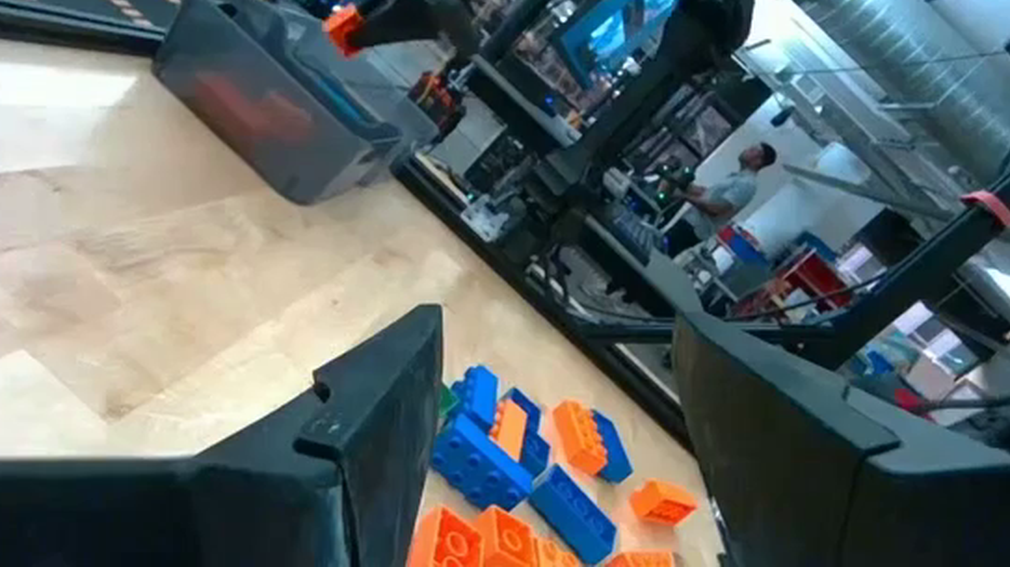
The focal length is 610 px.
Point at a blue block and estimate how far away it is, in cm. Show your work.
Location: (560, 502)
Opposite edges: (556, 532), (590, 500)
Size in the image = √((590 − 556)² + (532 − 500)²) = 47 px
Actual size ≈ 3.3 cm
Depth = focal length × actual size ÷ size in the image = 610 × 3.3 ÷ 47 = 42.8 cm
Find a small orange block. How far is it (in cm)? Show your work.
Location: (661, 501)
Opposite edges: (631, 494), (692, 510)
Size in the image = √((692 − 631)² + (510 − 494)²) = 63 px
Actual size ≈ 5.6 cm
Depth = focal length × actual size ÷ size in the image = 610 × 5.6 ÷ 63 = 54.2 cm
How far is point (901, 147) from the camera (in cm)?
460.0
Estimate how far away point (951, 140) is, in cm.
444.5
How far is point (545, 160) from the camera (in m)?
0.758
